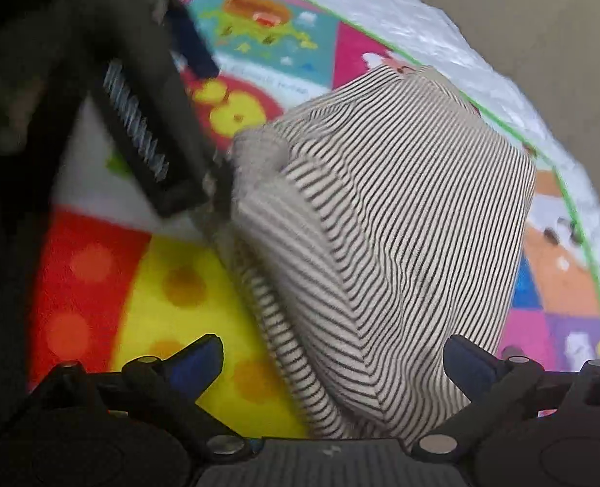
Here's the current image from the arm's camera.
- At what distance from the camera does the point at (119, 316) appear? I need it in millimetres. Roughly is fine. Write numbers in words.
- One hundred fifty-five millimetres.
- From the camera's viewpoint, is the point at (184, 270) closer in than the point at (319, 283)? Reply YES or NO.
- NO.
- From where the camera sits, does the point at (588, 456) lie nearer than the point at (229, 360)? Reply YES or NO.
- YES.
